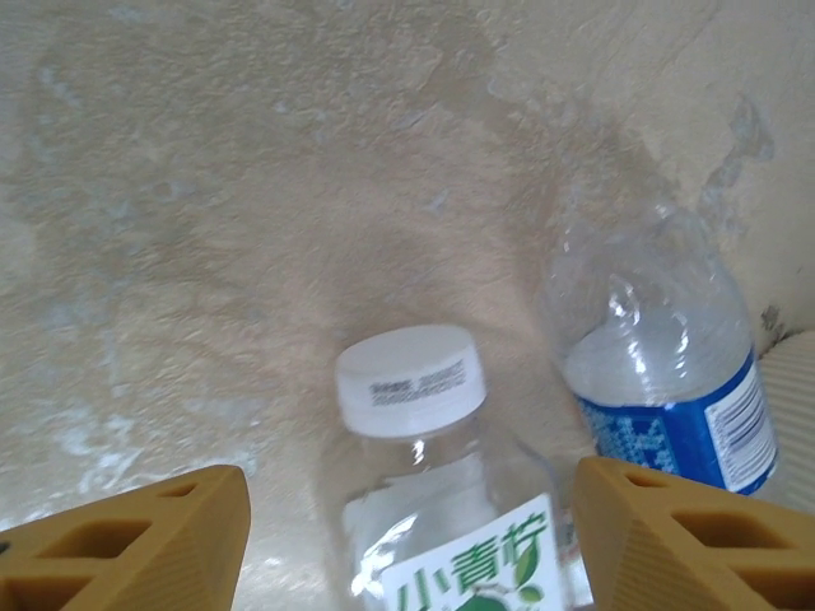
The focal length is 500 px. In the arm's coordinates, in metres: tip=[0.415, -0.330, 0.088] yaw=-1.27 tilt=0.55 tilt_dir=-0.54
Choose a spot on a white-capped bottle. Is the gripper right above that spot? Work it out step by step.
White-capped bottle: pixel (428, 497)
Where the gripper would land: (344, 420)
Offset right in the image ≈ 0.019 m
Offset up in the image ≈ -0.020 m
Image right, in the arm's axes = (cos(yaw), sin(yaw)) = (cos(-1.27), sin(-1.27)) = (0.296, -0.955)
Image up, in the arm's axes = (-sin(yaw), cos(yaw)) = (0.955, 0.296)
Move = offset right * image right + offset up * image up = 0.019 * (0.296, -0.955) + (-0.020) * (0.955, 0.296) = (-0.013, -0.024) m
Goal = tip + move = (0.415, -0.330) + (-0.013, -0.024) = (0.402, -0.354) m
Length of the move = sqrt((-0.013)^2 + (-0.024)^2) = 0.027 m
Lined up (within 0.02 m)? 0.027 >= 0.02, so no
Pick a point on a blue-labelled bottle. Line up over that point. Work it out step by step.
Blue-labelled bottle: pixel (669, 381)
Where the gripper would land: (344, 420)
Offset right in the image ≈ 0.085 m
Offset up in the image ≈ 0.008 m
Image right, in the arm's axes = (cos(yaw), sin(yaw)) = (cos(-1.27), sin(-1.27)) = (0.296, -0.955)
Image up, in the arm's axes = (-sin(yaw), cos(yaw)) = (0.955, 0.296)
Move = offset right * image right + offset up * image up = 0.085 * (0.296, -0.955) + 0.008 * (0.955, 0.296) = (0.033, -0.079) m
Goal = tip + move = (0.415, -0.330) + (0.033, -0.079) = (0.448, -0.409) m
Length of the move = sqrt(0.033^2 + (-0.079)^2) = 0.086 m
Already lined up (within 0.02 m)? 0.086 >= 0.02, so no
